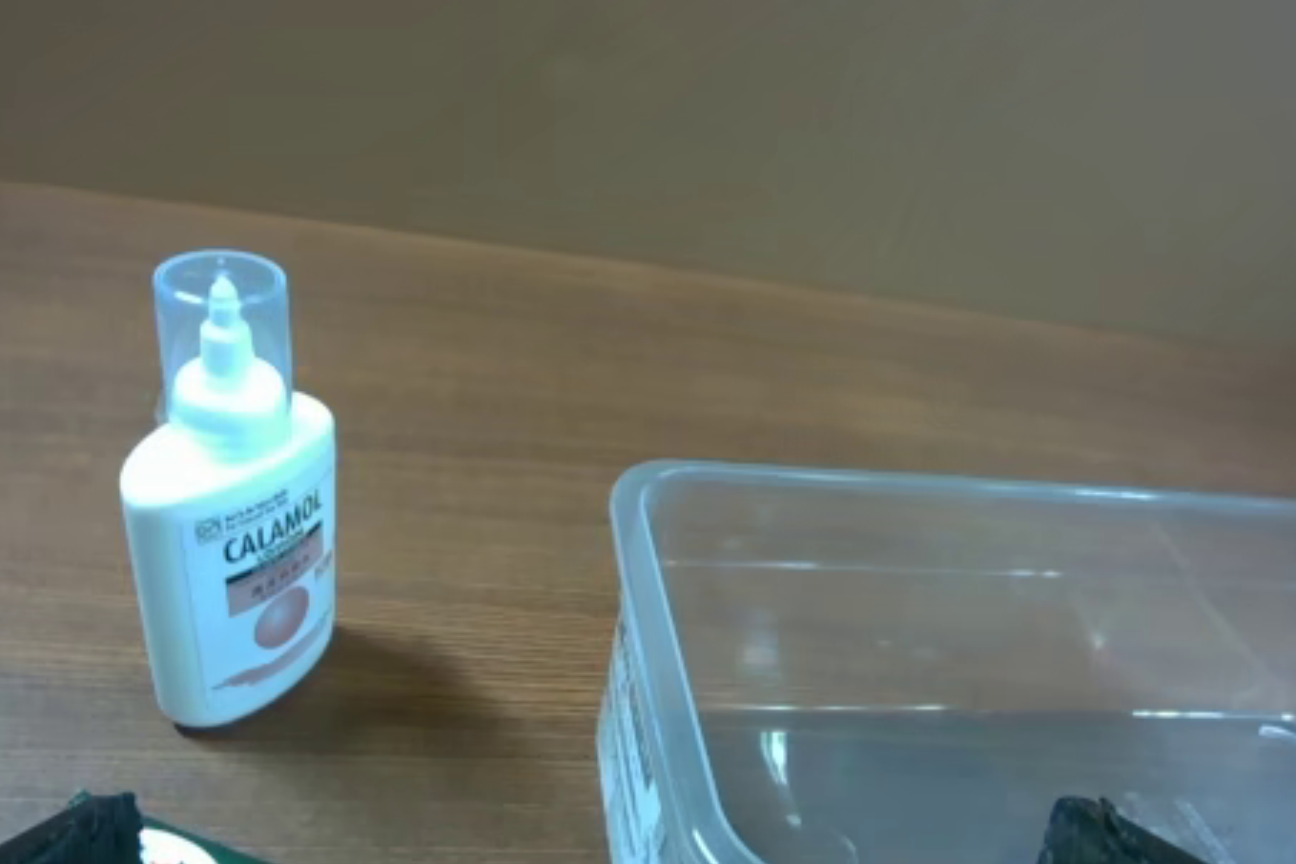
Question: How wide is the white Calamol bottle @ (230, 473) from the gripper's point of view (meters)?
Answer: That'd be about 0.057 m.

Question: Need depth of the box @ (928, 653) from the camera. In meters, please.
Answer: Somewhere near 0.300 m.

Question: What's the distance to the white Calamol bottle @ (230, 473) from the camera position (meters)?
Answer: I'd estimate 0.229 m.

